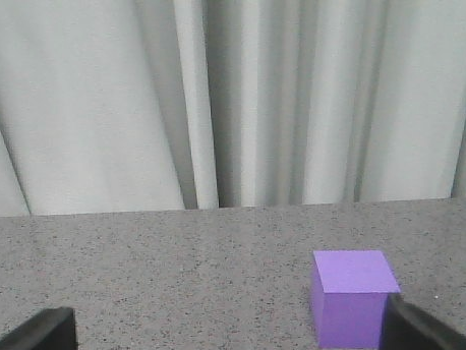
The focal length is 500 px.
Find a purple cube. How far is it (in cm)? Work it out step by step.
Pixel: (352, 282)
Edge pixels: (355, 250), (355, 347)
Size in the image = 347 - 250 = 97 px
True size ~ 8.3 cm
Depth = focal length * true size / size in the image = 500 * 8.3 / 97 = 42.8 cm
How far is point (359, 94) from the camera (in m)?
0.610
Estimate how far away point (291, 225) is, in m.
0.604
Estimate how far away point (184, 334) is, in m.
0.444
